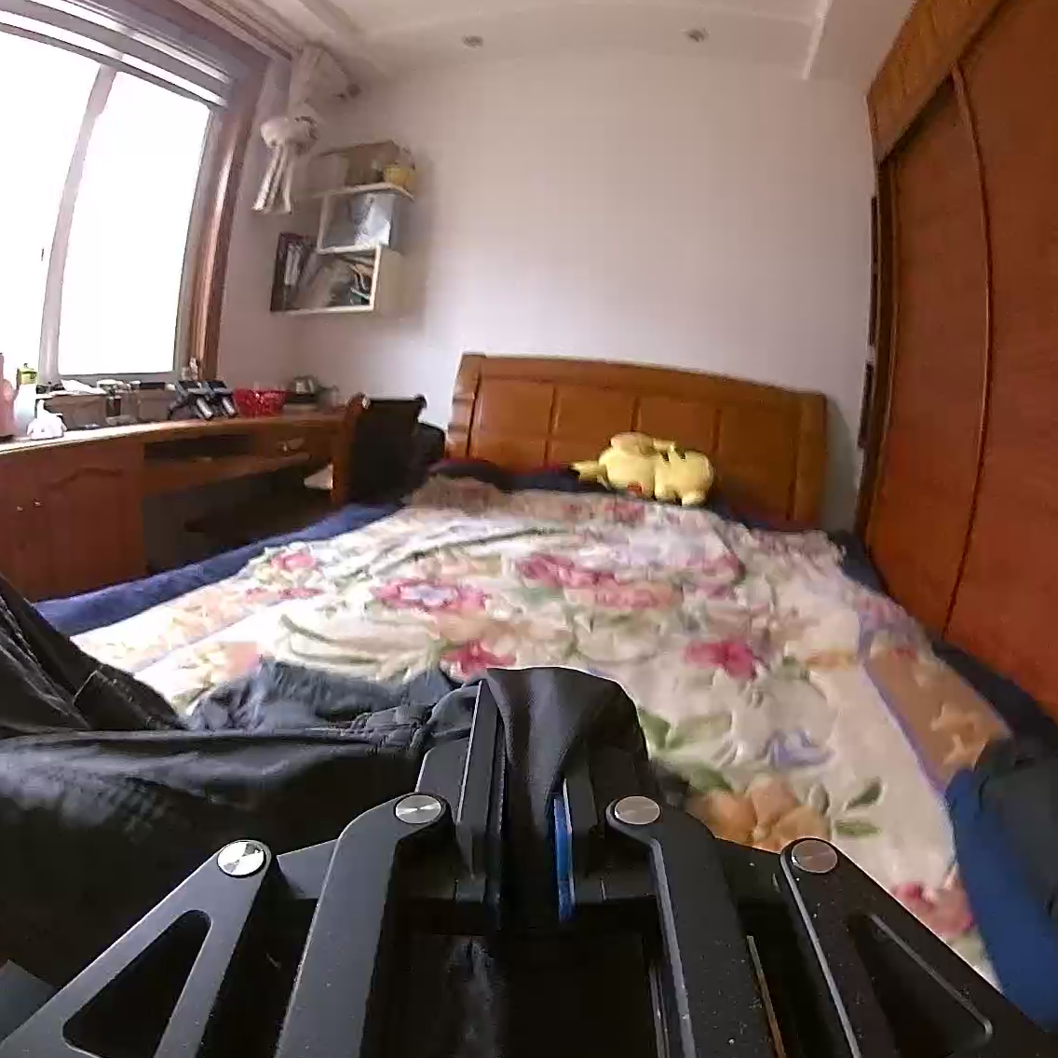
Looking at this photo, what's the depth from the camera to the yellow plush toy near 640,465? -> ~6.1 feet
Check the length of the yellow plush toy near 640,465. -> ~1.2 feet
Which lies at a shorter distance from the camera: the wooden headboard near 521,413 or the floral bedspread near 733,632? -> the floral bedspread
